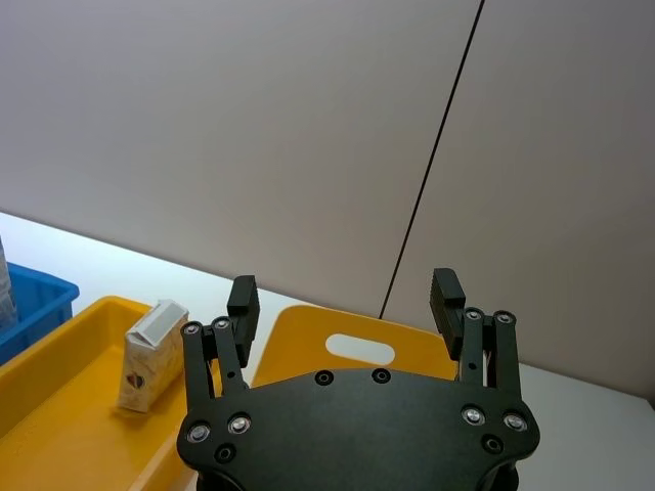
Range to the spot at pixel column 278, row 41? Roughly 50.3cm.
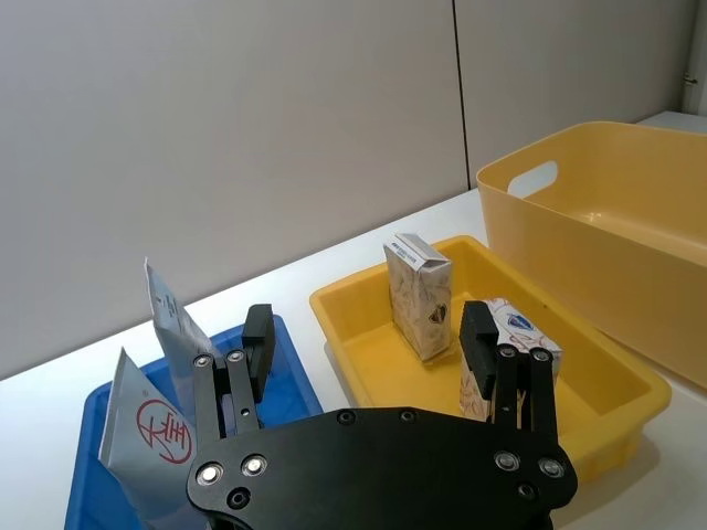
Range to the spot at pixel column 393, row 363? Roughly 42.2cm.
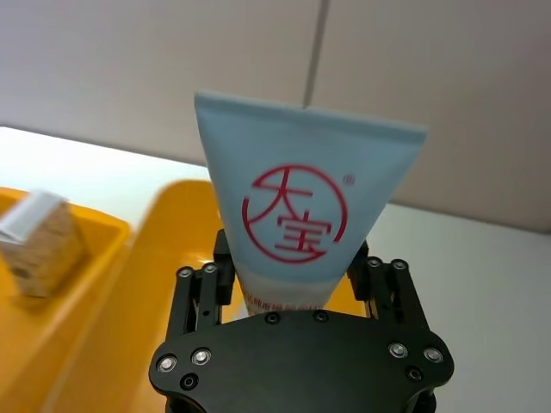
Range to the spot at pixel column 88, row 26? Roughly 45.3cm.
